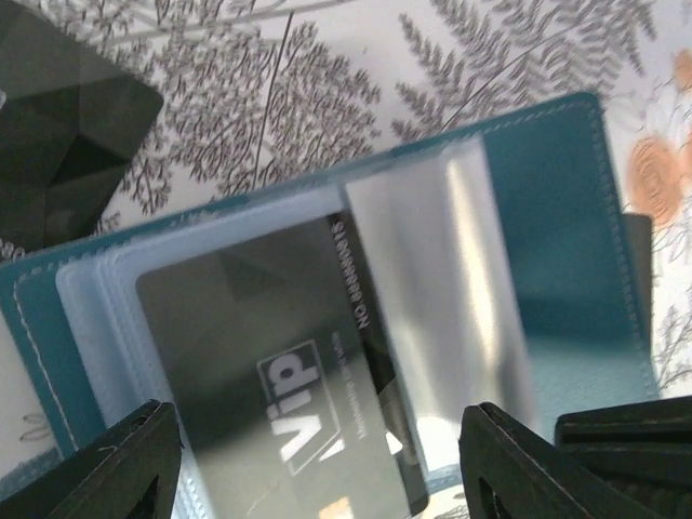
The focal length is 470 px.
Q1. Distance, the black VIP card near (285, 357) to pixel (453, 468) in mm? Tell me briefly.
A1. 62 millimetres

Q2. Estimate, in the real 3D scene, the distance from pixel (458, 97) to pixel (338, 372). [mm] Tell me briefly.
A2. The distance is about 98 millimetres.

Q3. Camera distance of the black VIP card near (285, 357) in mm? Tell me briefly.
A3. 111 millimetres, roughly.

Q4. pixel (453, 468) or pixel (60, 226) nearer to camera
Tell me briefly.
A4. Pixel (60, 226) is nearer.

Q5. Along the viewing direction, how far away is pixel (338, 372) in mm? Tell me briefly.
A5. It's roughly 118 millimetres from the lens.

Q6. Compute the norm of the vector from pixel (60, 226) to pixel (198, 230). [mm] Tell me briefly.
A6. It comes to 31 millimetres.

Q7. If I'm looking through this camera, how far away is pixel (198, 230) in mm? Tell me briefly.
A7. Approximately 100 millimetres.

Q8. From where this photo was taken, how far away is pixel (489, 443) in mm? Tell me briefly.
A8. About 80 millimetres.

